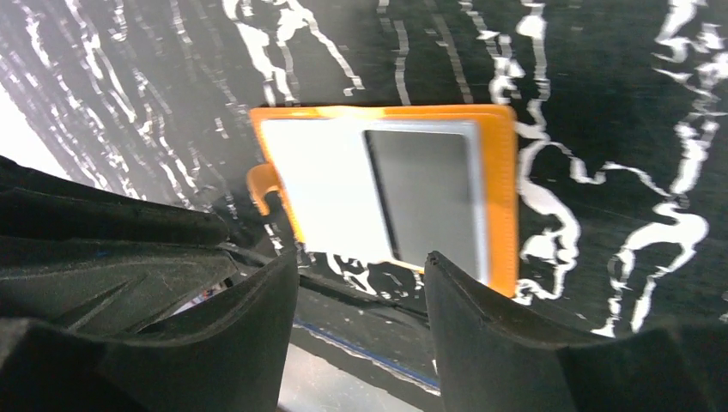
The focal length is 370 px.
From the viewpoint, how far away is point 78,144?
1.576ft

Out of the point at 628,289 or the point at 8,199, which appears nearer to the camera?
the point at 8,199

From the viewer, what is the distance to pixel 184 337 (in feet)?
0.210

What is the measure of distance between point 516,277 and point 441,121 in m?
0.091

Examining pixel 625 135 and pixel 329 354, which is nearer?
pixel 625 135

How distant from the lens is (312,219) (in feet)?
0.825

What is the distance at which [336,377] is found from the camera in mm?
430

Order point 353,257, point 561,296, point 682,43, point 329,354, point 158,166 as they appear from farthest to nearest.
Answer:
point 329,354
point 158,166
point 353,257
point 561,296
point 682,43

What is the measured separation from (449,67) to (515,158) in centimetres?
4.6

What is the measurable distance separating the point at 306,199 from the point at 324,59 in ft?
0.301

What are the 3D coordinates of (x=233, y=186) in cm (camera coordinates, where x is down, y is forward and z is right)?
(-1.9, 30.9, -10.9)

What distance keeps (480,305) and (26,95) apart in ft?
2.109

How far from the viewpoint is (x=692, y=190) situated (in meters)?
0.126

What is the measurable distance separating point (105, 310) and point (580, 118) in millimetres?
187

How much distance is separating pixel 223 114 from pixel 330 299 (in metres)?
0.180

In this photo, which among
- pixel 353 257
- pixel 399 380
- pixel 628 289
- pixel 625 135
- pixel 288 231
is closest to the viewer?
pixel 625 135

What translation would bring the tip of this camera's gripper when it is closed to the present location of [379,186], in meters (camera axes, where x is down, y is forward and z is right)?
(-0.031, 0.048, 0.010)

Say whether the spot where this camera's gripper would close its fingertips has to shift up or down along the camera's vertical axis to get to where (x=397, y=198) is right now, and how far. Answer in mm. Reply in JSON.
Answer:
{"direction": "up", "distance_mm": 25}

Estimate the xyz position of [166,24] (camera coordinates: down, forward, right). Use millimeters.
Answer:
(-118, 235, -126)

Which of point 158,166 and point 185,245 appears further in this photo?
point 158,166

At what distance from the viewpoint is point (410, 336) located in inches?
11.55

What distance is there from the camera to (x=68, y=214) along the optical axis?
13.7 centimetres

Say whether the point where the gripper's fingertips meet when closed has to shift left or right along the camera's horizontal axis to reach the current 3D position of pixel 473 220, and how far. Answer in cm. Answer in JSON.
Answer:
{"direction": "right", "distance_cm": 5.3}

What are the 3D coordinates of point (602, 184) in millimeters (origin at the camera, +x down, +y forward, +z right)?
(-10, 142, 91)

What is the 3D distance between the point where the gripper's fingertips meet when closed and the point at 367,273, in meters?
0.123

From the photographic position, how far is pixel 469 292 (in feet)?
0.323

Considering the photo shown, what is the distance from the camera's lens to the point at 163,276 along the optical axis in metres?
0.140
